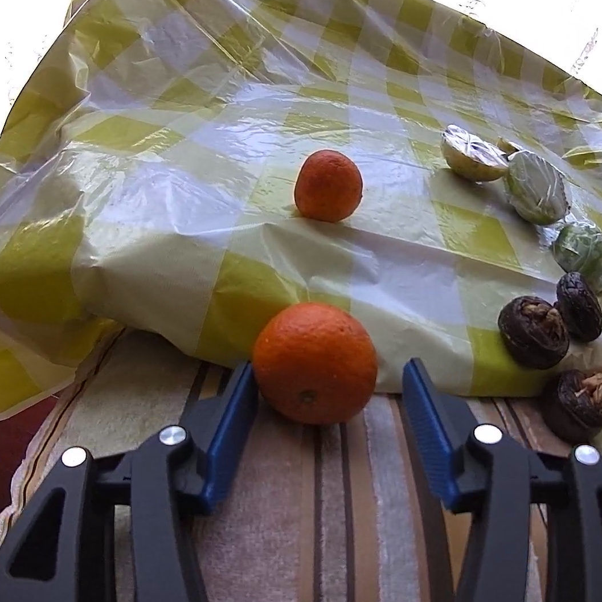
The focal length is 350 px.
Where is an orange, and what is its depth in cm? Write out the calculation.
Position in the image: (315, 357)
Endpoints: (252, 363), (377, 363)
Span in pixels = 377 - 252 = 125 px
Physical span ~ 3.8 cm
Depth = focal length * physical span / span in pixels = 350 * 3.8 / 125 = 10.6 cm
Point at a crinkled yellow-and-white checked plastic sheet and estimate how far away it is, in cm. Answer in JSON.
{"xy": [132, 195], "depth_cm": 13.0}
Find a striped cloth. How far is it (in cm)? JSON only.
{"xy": [331, 545], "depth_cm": 8.1}
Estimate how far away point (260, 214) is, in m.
0.164
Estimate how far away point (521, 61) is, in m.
0.531
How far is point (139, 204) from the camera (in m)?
0.128
